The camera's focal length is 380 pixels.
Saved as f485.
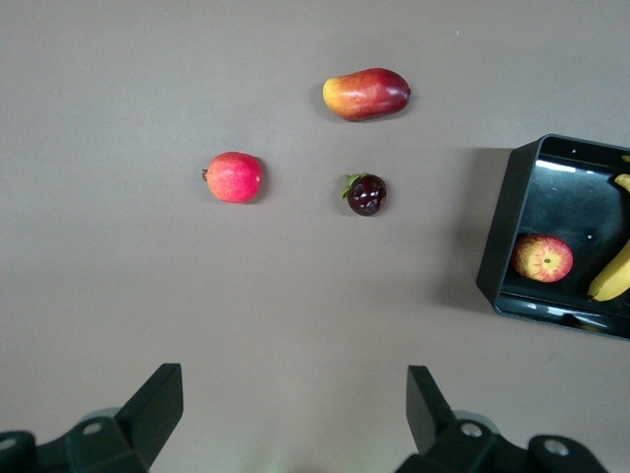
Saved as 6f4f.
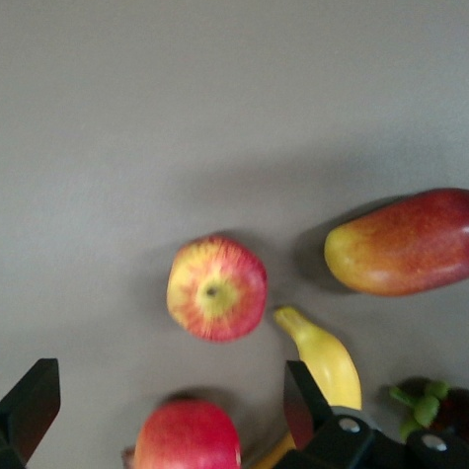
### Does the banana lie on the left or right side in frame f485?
Right

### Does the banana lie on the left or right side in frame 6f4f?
Right

